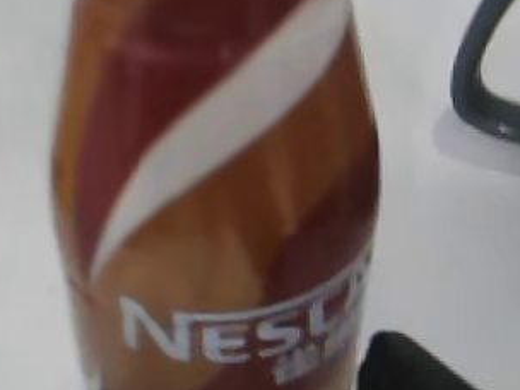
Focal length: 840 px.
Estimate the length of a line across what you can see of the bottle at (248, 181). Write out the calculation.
Actual size: about 4.8 cm
Opposite edges: (53, 181), (378, 181)
Size in pixels = 378 - 53 = 325 px
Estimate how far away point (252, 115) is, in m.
0.103
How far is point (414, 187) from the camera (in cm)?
23.9
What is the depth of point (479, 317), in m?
0.206
